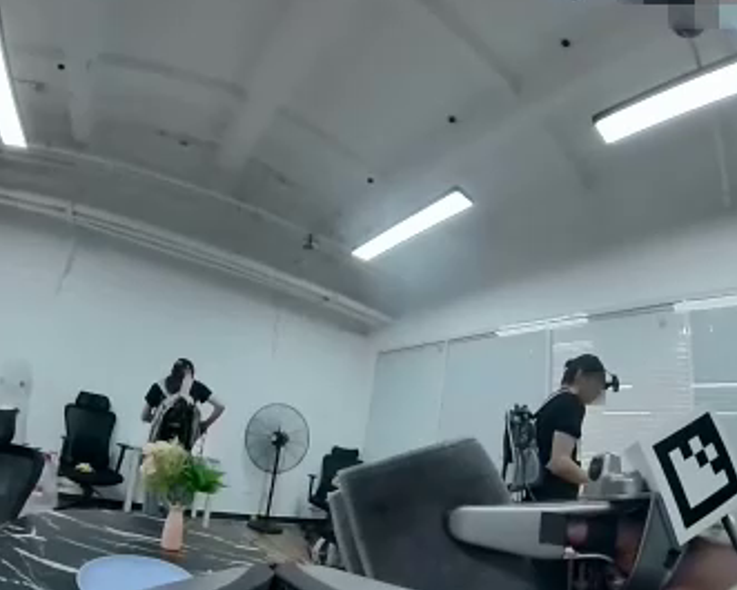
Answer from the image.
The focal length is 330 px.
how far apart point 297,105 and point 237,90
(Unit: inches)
Straight line: 20.6 inches.
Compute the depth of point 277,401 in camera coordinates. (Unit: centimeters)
Looks like 359.0 centimeters.
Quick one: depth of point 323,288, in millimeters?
I'd say 3921 millimeters.
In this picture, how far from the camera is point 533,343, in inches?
It's about 119.1 inches away.
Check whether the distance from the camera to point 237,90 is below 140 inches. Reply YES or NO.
YES
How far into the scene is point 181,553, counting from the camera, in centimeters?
The depth is 61.8 centimeters.
